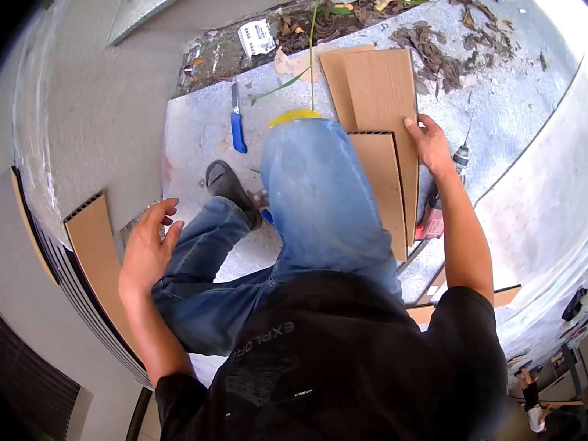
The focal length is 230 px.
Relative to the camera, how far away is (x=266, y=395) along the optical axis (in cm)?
18.3

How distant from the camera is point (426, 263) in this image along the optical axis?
0.815m

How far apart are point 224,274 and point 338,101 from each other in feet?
2.696

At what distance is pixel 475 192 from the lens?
0.617m

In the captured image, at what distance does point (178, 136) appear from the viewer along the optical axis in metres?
0.675

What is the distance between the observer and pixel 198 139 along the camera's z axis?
2.197 ft

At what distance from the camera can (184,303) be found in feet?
1.254

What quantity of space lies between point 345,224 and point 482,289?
0.276 metres

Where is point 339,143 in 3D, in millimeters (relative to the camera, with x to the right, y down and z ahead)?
(79, -136, 379)

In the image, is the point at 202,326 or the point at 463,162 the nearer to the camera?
the point at 202,326

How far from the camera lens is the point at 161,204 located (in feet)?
1.035

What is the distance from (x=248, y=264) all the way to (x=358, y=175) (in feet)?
2.203

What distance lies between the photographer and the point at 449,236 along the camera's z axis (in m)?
0.347

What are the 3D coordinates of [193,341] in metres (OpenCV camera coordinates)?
(-0.201, 0.233, 0.367)

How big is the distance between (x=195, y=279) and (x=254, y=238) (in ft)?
1.296

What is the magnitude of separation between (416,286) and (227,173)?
899 millimetres

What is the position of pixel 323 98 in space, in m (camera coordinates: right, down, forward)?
(0.076, -0.337, 0.558)

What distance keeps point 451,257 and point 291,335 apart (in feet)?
1.018

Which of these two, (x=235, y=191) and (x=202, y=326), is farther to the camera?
(x=235, y=191)

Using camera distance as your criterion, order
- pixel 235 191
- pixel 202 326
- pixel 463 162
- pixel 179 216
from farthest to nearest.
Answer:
1. pixel 179 216
2. pixel 235 191
3. pixel 463 162
4. pixel 202 326

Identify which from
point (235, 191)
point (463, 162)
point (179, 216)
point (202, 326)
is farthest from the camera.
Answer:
point (179, 216)

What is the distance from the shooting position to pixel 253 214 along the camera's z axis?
750 mm

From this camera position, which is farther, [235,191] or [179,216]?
[179,216]
